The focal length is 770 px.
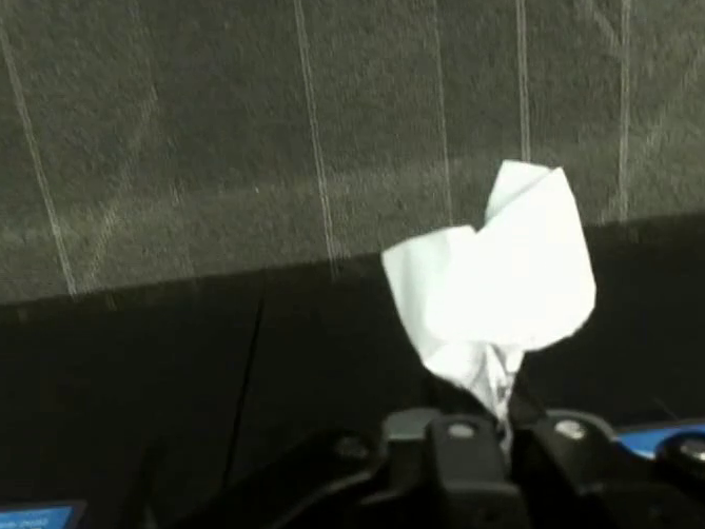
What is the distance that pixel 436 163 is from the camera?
883 mm

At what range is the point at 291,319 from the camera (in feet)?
2.472

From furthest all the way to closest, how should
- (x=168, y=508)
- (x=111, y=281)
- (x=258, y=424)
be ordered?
(x=111, y=281) > (x=258, y=424) > (x=168, y=508)

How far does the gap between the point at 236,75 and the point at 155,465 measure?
0.464m

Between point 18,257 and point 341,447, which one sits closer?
point 341,447

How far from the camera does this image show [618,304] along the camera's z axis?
2.269ft

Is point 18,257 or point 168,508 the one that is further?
point 18,257

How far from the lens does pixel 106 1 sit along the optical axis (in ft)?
2.654

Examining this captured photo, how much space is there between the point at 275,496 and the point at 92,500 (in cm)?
44.0

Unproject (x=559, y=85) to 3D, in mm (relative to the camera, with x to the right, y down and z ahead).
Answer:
(224, -194, 857)

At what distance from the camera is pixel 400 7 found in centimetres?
82.2

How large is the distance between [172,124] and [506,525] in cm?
81.4

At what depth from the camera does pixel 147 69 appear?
0.834 metres

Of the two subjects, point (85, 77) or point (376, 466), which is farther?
point (85, 77)

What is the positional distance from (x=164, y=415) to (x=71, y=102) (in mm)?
417

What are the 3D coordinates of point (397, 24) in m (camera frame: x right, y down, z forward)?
(0.047, -0.253, 0.828)

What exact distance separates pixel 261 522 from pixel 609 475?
52mm

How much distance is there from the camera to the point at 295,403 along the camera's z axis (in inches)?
23.31

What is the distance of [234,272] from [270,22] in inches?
11.33

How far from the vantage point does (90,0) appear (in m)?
0.808

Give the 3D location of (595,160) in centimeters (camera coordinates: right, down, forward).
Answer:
(27.5, -11.7, 88.9)

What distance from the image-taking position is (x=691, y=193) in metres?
0.907

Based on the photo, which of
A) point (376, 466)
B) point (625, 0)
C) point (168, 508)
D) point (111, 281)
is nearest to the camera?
point (376, 466)
